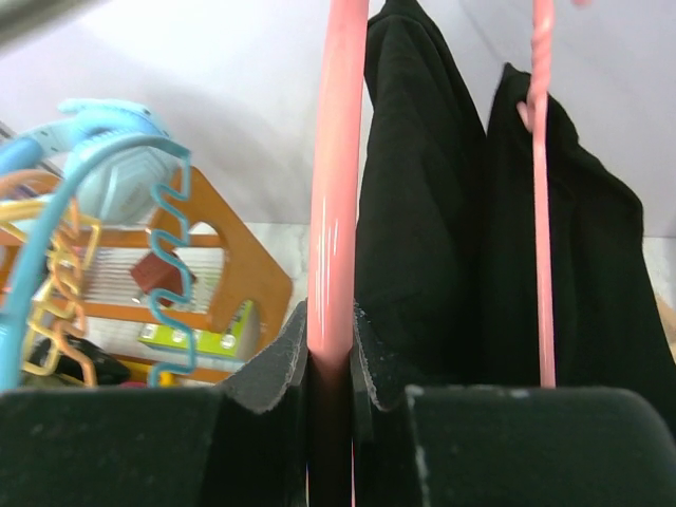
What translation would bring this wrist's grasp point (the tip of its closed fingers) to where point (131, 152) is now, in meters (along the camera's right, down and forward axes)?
(-0.208, -0.125, 0.273)

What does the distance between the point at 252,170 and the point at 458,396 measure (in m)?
0.685

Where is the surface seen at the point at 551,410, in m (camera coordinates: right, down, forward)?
(0.017, 0.013, 0.033)

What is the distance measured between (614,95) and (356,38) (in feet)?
1.395

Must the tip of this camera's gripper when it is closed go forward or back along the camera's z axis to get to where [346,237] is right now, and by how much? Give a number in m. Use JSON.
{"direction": "back", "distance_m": 0.049}

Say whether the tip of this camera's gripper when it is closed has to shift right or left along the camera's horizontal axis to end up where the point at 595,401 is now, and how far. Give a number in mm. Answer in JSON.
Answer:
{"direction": "right", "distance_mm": 23}

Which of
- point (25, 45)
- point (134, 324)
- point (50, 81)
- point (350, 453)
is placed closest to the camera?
point (350, 453)

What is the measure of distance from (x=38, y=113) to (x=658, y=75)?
34.52 inches

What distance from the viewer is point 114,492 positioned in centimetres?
2.9

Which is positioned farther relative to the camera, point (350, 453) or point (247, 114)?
point (247, 114)

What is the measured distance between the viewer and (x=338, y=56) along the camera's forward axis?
0.102 metres

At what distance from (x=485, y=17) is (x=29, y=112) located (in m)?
0.744

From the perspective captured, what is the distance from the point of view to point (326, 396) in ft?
0.322

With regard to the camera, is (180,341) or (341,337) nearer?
(341,337)

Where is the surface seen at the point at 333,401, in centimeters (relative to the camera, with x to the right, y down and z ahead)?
(-0.1, 3.5, 9.8)

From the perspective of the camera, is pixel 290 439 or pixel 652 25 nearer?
pixel 290 439

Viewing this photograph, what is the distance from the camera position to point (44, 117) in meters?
0.709

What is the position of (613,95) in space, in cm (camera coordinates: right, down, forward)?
(27.9, -16.0, 41.1)

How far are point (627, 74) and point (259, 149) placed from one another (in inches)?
18.39

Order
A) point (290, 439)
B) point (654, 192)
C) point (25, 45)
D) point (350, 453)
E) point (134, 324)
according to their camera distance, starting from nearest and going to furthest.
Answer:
point (290, 439) → point (350, 453) → point (654, 192) → point (25, 45) → point (134, 324)

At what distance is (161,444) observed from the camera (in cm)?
3.2

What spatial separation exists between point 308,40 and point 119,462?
0.493m

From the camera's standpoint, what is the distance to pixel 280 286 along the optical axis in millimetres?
669

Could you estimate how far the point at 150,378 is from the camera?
621 millimetres

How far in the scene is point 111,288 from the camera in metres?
0.643

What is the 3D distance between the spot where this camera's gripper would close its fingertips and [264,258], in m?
0.483

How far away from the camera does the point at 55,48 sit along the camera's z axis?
0.559 m
